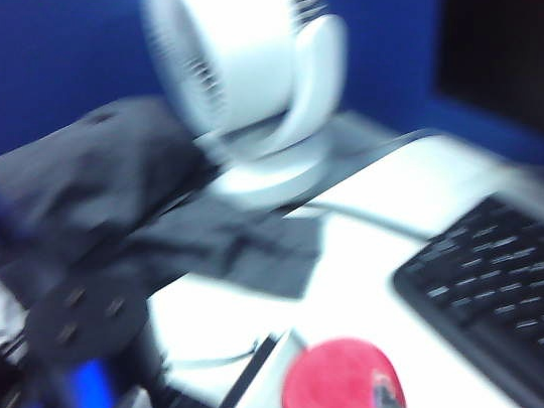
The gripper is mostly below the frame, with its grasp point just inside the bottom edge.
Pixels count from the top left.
from the fingertips, is the keyboard at (528, 314) under 20cm away
Return a boolean.
False
Along the gripper's pointing direction, would the white desk fan at (241, 72) lie beyond a 27cm advance? Return a boolean.
True
The white desk fan at (241, 72) sideways from the fingers: how far?
6.3cm left.
